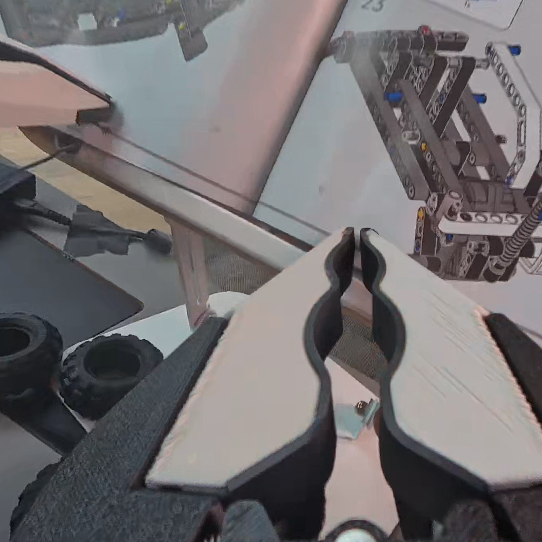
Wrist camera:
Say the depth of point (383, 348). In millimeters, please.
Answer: ~102mm
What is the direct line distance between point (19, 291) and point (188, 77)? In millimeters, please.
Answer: ~243mm
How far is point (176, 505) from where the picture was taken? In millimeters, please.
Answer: ~64mm
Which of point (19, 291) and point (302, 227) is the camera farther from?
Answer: point (19, 291)
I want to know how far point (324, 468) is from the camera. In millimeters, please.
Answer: ~76mm
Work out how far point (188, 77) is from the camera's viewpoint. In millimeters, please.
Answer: ~180mm
